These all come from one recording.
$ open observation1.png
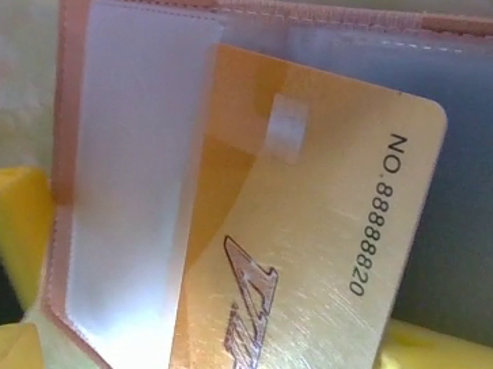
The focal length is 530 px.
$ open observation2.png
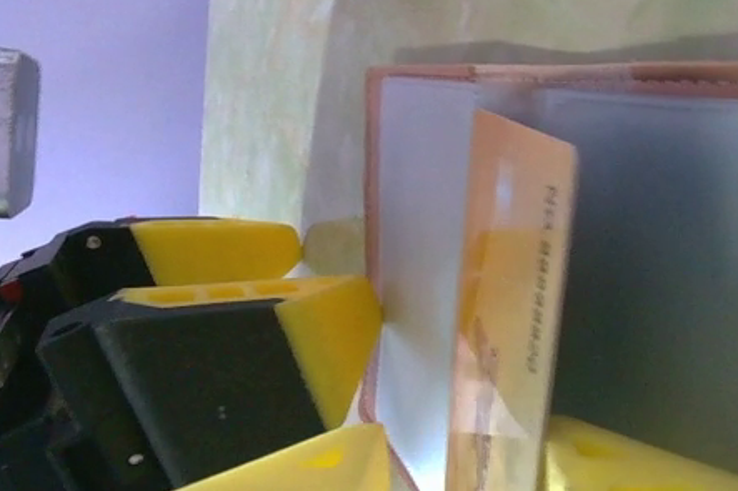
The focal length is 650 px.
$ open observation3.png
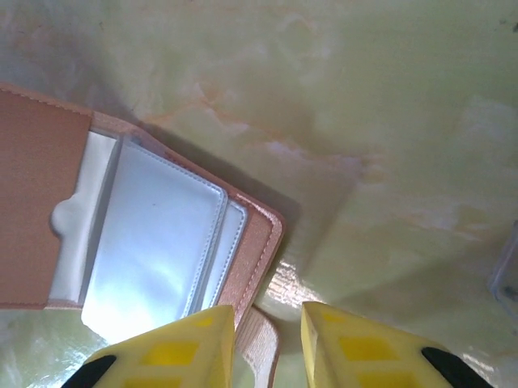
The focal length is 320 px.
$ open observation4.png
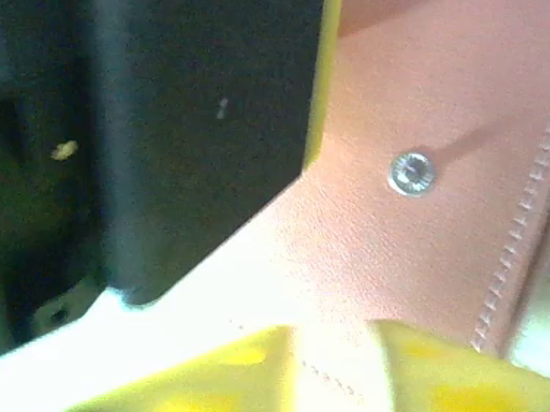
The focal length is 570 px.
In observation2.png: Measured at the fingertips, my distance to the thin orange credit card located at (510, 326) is 0.020m.
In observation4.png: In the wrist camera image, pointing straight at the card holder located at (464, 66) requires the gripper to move up.
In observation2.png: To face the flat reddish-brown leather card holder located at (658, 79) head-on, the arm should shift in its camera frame up.
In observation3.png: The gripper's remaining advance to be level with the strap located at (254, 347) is 0.020m.
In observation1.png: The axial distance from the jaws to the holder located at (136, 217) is 0.034m.
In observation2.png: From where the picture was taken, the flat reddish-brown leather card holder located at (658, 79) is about 0.099m away.
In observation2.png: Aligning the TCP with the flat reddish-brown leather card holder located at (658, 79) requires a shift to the right.
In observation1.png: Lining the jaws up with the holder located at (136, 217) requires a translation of 0.012m to the left and 0.004m up.
